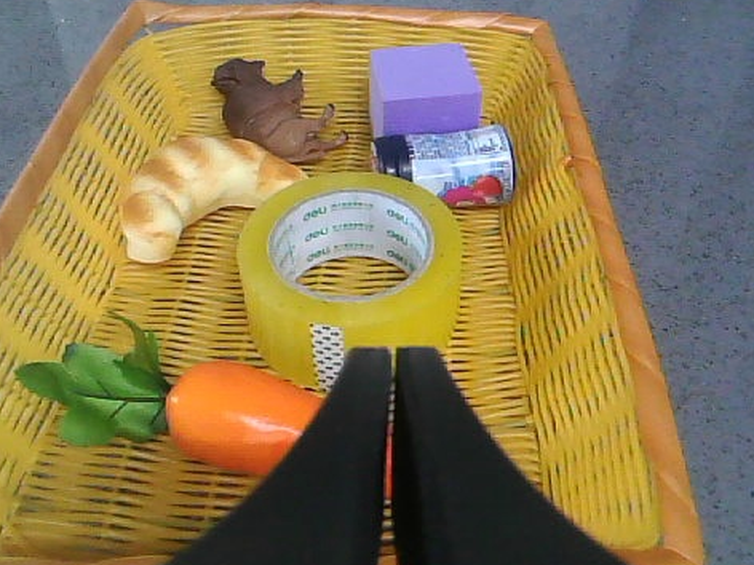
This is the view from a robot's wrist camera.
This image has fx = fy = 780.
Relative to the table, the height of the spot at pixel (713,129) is 0.0 cm.
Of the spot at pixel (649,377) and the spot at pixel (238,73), the spot at pixel (649,377) is higher.
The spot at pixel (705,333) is 0.0 cm above the table.
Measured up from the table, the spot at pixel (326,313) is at 5.8 cm.
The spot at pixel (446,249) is 5.7 cm above the table.
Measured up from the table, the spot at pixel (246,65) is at 4.6 cm.
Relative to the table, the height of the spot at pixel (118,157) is 4.0 cm.
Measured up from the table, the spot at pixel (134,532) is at 1.9 cm.
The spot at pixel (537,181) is 3.7 cm above the table.
